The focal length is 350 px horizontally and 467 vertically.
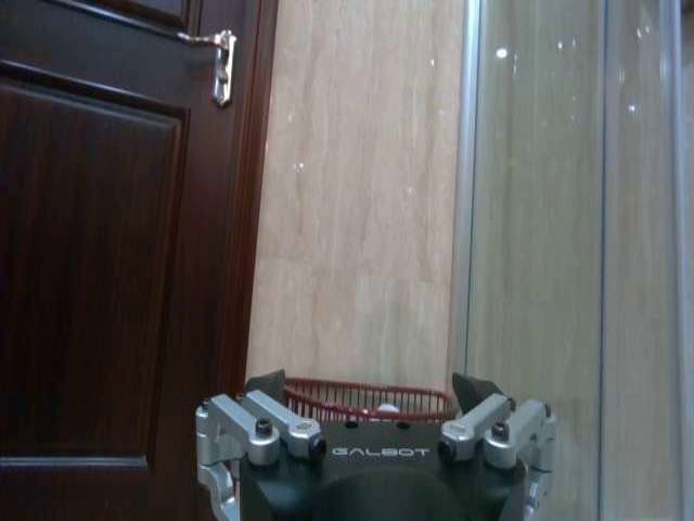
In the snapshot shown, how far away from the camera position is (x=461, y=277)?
884 mm

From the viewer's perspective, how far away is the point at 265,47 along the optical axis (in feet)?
2.638

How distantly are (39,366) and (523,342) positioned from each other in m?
1.016

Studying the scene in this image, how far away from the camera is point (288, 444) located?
0.132 metres

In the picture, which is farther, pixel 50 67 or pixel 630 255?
pixel 50 67

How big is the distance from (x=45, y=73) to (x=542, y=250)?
43.40 inches

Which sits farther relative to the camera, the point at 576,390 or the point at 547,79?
the point at 547,79

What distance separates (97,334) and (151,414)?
7.01 inches

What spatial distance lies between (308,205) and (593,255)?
564mm

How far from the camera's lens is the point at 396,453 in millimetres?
122

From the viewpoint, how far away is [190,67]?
86.7 centimetres

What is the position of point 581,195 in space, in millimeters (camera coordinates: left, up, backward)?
(-399, 89, -614)

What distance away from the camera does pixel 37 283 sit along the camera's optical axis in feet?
2.478

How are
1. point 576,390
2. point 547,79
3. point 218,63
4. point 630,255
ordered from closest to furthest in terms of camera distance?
point 630,255 → point 576,390 → point 547,79 → point 218,63

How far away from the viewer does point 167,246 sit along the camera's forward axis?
828mm

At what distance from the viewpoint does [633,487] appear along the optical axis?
1.629ft

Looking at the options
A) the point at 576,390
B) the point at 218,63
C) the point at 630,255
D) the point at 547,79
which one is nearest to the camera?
the point at 630,255

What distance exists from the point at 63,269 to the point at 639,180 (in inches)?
43.59

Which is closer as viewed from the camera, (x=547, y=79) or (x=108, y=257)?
(x=547, y=79)

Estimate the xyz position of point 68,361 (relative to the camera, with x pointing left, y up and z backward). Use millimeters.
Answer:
(622, -161, -763)

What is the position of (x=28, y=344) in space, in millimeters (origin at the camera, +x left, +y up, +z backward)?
(692, -129, -745)

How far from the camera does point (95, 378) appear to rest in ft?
2.542

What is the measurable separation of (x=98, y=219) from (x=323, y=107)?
0.551m
